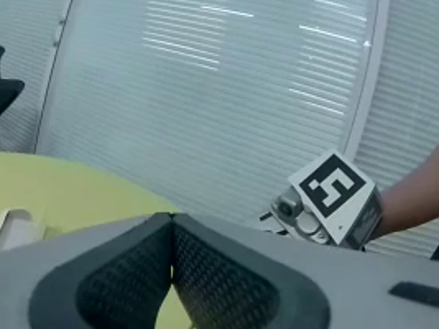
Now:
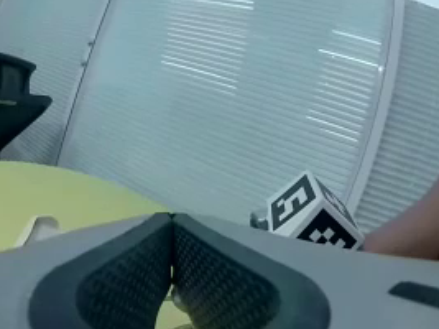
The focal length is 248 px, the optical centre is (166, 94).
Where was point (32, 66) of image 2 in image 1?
[0, 49]
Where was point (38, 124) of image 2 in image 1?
[13, 110]
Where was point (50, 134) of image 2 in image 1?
[26, 119]
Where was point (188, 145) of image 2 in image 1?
[169, 125]
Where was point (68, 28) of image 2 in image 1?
[39, 9]
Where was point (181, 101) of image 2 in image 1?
[160, 79]
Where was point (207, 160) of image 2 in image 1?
[190, 140]
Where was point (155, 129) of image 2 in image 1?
[134, 109]
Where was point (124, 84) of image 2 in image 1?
[100, 64]
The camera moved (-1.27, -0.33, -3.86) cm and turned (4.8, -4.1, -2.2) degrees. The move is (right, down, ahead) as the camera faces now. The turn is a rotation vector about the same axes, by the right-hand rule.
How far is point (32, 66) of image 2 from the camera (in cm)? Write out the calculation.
Match in image 1: (0, 49)
Lens distortion: too large to triangulate
Depth ≈ 89.2 cm
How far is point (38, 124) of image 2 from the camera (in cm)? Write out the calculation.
Match in image 1: (13, 110)
Lens distortion: too large to triangulate
Depth ≈ 117.3 cm
